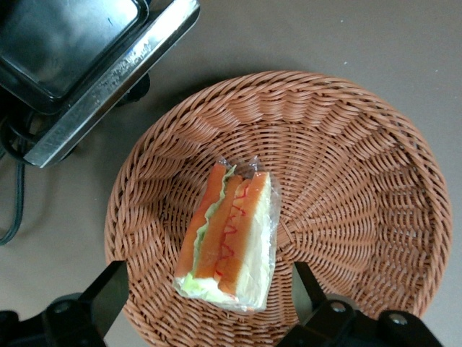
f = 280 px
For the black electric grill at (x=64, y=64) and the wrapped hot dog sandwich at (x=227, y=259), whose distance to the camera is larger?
The black electric grill.
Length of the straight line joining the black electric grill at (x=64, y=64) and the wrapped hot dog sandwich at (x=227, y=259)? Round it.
19cm.
